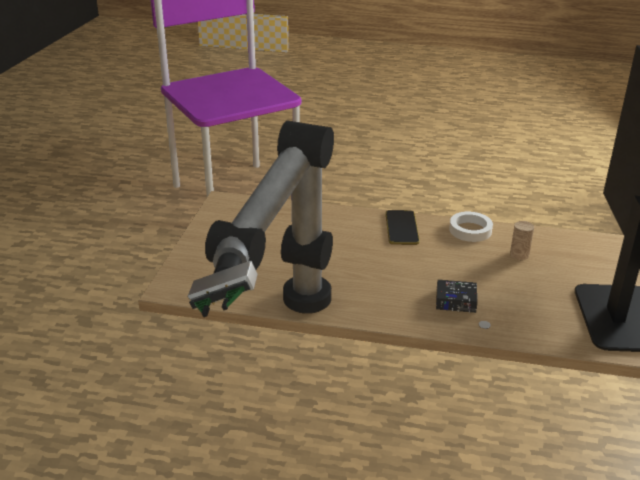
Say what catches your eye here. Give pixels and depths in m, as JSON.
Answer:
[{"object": "phone", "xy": [402, 227], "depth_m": 1.960}, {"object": "cylinder", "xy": [521, 240], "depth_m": 1.827}]

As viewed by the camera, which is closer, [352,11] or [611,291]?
[611,291]

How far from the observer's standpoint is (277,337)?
2.55 m

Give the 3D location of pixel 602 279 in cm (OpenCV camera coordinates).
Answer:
(63.8, 8.9, 179.1)

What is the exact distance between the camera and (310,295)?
1.68 meters

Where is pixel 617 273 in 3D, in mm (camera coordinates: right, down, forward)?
(611, 69, 1628)

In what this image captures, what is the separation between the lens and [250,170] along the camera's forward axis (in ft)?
11.58

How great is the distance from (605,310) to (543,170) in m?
1.96

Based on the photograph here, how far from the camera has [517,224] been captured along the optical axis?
1.83 metres

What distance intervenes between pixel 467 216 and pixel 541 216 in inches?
52.27

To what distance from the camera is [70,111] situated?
4.07 m

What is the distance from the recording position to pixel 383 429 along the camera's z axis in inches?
87.29

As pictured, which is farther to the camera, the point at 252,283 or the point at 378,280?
the point at 378,280

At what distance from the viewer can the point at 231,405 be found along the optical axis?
229.3cm

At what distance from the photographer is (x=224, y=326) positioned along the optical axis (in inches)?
102.32

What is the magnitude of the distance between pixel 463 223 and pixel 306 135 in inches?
26.12

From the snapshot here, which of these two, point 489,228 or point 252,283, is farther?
point 489,228

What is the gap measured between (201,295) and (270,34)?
3.74m
